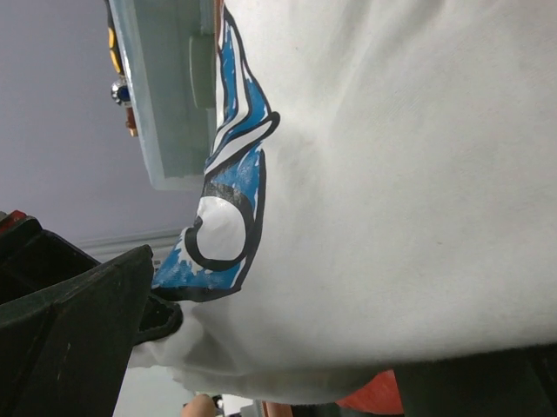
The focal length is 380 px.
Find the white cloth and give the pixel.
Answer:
[439,174]

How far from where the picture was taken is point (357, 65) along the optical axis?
12.3cm

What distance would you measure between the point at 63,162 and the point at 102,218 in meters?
0.151

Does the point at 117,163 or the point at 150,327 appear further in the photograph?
the point at 117,163

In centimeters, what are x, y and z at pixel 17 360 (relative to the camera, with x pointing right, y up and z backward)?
(-5.0, -2.9, -7.2)

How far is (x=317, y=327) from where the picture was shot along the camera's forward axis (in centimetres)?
11.2

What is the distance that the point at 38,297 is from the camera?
0.091m

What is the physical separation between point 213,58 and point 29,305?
15.77 inches

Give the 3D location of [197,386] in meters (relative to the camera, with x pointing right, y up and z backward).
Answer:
(-0.032, -0.071, -0.149)

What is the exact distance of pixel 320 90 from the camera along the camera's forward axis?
0.148 meters

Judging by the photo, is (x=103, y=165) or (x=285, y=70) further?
(x=103, y=165)

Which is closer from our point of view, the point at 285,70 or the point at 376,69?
the point at 376,69

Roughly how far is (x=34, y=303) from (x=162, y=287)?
0.093 meters

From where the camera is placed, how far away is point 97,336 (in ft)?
0.340

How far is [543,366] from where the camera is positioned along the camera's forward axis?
55 mm

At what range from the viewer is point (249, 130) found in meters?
0.208

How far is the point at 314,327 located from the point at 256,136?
4.44 inches

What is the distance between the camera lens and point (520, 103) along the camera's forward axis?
0.247 feet
